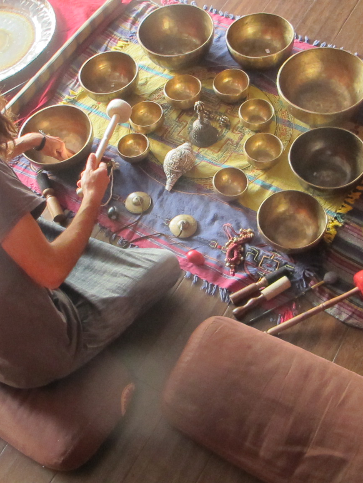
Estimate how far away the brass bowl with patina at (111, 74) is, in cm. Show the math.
Opposite edges: (78, 77), (137, 77)
Actual size ≈ 28.7 cm
Apparent size = 137 − 78 = 59 px
Focal length ≈ 520 px
Distance = focal length × actual size / apparent size = 520 × 28.7 / 59 = 252.9 cm
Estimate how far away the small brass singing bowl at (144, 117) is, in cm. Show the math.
Opposite edges: (129, 119), (163, 119)
Actual size ≈ 14.9 cm
Apparent size = 163 − 129 = 34 px
Distance = focal length × actual size / apparent size = 520 × 14.9 / 34 = 227.9 cm
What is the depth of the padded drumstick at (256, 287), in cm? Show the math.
Opposite edges: (230, 301), (287, 268)
Actual size ≈ 22.7 cm
Apparent size = √((287 − 230)² + (301 − 268)²) = 66 px
Distance = focal length × actual size / apparent size = 520 × 22.7 / 66 = 178.8 cm
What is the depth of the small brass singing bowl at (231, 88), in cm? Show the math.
Opposite edges: (212, 86), (249, 86)
Actual size ≈ 16.4 cm
Apparent size = 249 − 212 = 37 px
Distance = focal length × actual size / apparent size = 520 × 16.4 / 37 = 230.5 cm
